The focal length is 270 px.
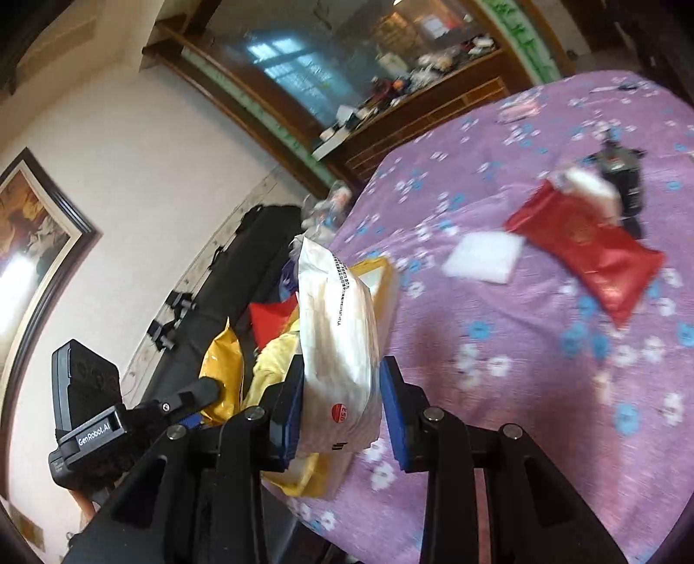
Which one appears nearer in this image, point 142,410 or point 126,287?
point 142,410

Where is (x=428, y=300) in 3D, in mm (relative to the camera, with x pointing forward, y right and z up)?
(287, 93, -7)

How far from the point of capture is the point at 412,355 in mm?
253

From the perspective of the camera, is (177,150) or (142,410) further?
(177,150)

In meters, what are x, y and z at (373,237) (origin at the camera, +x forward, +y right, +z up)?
(0.474, 0.053, 0.103)

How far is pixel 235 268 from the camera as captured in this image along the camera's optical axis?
50.08 inches

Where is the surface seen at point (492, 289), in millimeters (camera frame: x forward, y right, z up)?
(229, 142, 5)

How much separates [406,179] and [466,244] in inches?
13.20

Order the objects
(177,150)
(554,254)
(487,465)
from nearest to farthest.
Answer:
(487,465) → (554,254) → (177,150)

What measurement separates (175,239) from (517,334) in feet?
5.09

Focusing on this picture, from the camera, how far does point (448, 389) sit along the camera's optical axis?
20.1 centimetres

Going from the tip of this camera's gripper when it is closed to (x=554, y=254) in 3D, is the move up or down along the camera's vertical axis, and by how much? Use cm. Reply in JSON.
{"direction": "up", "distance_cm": 7.1}

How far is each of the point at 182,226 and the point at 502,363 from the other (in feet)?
5.18

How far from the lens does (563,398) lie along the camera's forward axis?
4.96 inches

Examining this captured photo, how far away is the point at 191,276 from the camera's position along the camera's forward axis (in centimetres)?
128.4

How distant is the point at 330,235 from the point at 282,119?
0.79 meters

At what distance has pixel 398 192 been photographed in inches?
20.77

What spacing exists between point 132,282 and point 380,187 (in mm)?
1283

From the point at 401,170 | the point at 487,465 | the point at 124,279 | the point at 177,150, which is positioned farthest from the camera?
the point at 177,150

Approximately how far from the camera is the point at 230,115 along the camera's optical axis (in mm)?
1297

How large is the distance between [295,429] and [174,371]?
117.6cm

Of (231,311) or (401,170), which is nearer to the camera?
(401,170)

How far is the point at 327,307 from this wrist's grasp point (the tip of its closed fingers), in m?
0.03

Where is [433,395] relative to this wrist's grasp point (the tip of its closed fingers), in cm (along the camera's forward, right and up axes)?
(7.8, 7.5, -5.0)

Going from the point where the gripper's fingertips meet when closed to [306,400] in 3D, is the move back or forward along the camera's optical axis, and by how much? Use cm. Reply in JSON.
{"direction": "back", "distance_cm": 2.8}

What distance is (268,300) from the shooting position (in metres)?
1.27

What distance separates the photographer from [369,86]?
3.723 feet
